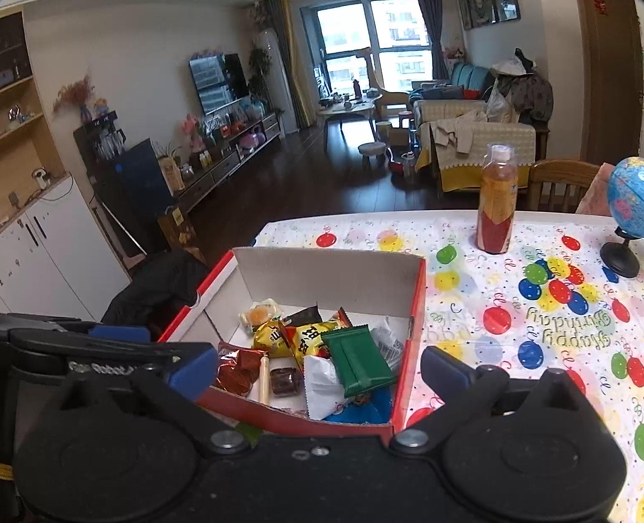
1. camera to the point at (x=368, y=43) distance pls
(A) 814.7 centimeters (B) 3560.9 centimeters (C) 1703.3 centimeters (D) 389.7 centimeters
D
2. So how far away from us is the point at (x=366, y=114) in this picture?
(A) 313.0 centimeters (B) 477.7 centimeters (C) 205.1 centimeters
A
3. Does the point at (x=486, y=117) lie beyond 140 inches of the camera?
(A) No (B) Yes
A
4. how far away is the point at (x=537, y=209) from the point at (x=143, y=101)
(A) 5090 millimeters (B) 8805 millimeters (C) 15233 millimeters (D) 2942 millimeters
D
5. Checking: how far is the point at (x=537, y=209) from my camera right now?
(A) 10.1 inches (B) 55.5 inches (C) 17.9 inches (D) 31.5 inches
D
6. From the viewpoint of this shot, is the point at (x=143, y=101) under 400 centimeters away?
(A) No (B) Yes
B
